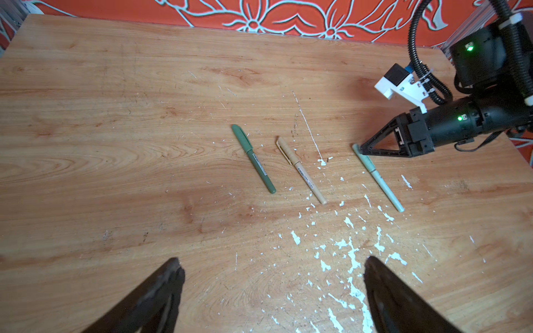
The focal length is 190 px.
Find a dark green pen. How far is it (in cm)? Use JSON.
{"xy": [241, 136], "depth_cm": 33.8}
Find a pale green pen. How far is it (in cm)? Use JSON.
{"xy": [365, 160], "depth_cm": 36.9}
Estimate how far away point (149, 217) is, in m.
0.268
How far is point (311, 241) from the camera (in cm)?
29.1
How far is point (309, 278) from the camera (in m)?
0.269
